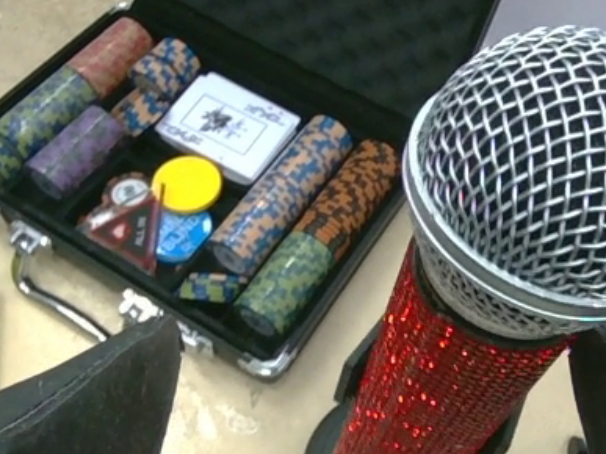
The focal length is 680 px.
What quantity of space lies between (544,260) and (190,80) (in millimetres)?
503

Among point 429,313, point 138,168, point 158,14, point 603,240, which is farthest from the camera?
point 158,14

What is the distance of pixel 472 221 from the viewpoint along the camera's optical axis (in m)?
0.096

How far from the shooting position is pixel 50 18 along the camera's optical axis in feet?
2.099

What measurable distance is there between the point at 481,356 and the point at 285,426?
34.5cm

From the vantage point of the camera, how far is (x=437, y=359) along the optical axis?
13.4cm

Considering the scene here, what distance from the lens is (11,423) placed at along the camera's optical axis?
0.299 feet

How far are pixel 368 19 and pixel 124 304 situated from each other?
0.880ft

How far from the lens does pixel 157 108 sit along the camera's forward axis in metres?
0.542

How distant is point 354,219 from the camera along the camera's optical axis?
48.5 cm

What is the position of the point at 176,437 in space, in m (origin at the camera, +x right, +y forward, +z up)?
(-0.081, 0.446, -0.136)

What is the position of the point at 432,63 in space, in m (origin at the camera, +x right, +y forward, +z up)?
(0.096, 0.497, 0.120)

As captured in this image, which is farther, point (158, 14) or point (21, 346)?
point (158, 14)

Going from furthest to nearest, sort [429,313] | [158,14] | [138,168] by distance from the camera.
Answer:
[158,14]
[138,168]
[429,313]

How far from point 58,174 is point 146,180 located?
6.2 centimetres

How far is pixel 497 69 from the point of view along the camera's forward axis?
10.1cm

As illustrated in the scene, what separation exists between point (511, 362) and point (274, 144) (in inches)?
16.66

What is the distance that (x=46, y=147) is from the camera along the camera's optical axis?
508 millimetres

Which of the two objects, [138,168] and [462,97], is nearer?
[462,97]

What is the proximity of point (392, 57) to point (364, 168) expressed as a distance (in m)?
0.089

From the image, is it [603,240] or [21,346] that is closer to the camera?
[603,240]

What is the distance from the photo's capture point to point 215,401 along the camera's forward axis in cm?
45.8

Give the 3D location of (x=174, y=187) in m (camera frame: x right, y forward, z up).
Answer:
(-0.093, 0.517, 0.029)
